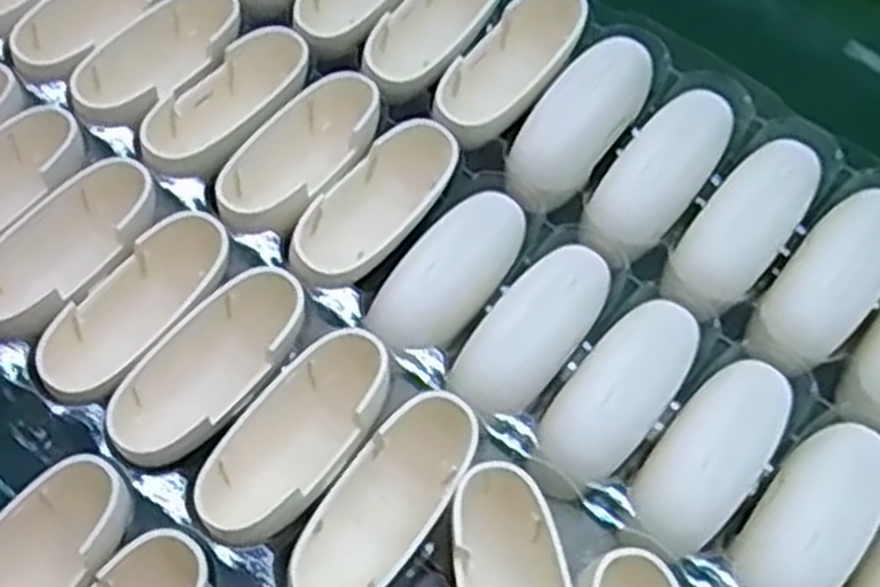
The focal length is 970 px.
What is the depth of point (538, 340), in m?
0.280
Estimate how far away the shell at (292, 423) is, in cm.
27.7
